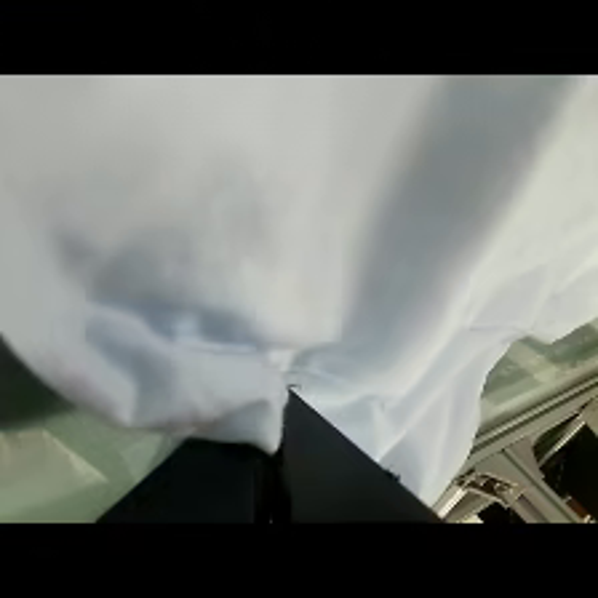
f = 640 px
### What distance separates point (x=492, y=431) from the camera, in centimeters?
About 42.4 cm.

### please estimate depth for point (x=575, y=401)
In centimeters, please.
About 49.4 cm.

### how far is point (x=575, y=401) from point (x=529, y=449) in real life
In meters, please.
About 0.068 m.

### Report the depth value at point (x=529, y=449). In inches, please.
About 18.0 in.

